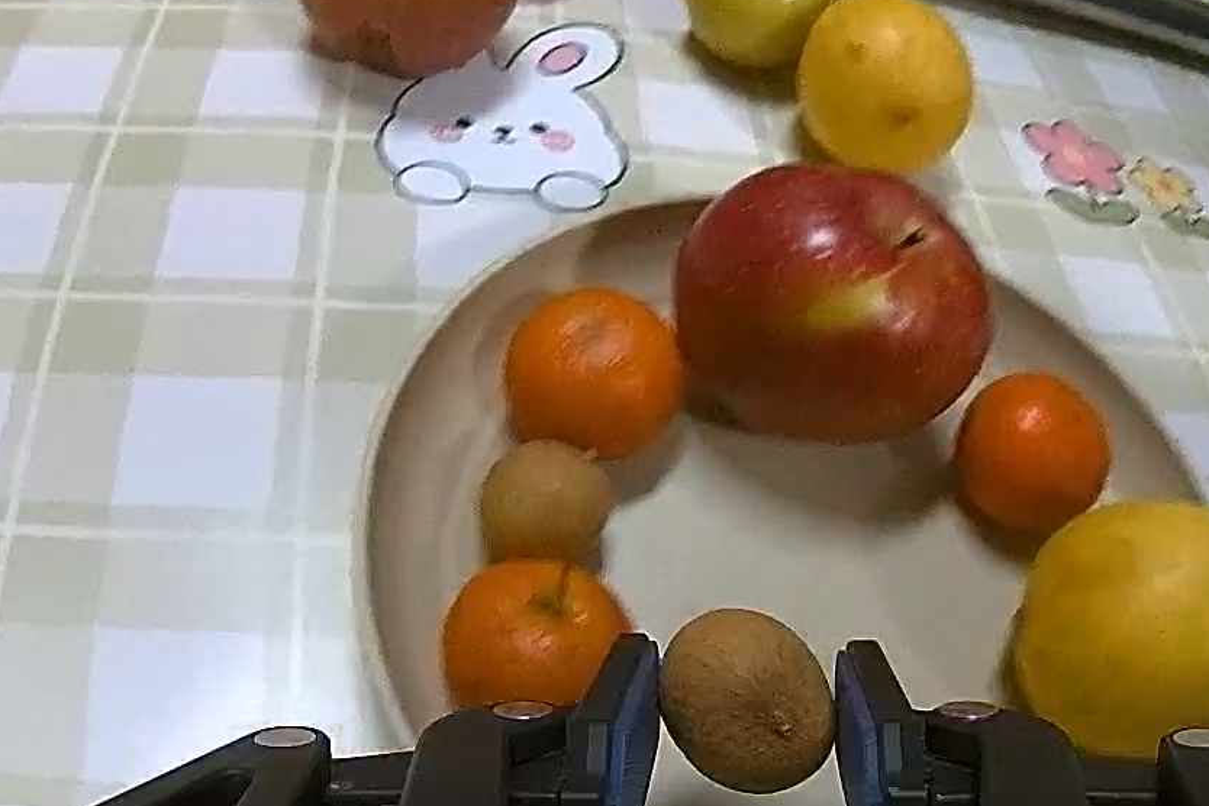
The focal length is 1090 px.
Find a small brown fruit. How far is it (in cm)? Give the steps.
Pixel: (748, 703)
Edge pixels: (746, 611), (746, 790)
Apparent span = 790 - 611 = 179 px
True span ≈ 2.4 cm
Depth = focal length × true span / apparent span = 1090 × 2.4 / 179 = 14.6 cm
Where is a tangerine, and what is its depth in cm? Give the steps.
Pixel: (596, 357)
Edge pixels: (506, 348), (680, 392)
Apparent span = √((680 - 506)² + (392 - 348)²) = 179 px
True span ≈ 3.7 cm
Depth = focal length × true span / apparent span = 1090 × 3.7 / 179 = 22.5 cm
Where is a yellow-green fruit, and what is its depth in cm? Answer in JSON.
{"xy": [1160, 618], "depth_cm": 19.5}
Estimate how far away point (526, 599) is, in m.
0.180
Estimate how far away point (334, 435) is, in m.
0.224
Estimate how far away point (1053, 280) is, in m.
0.329
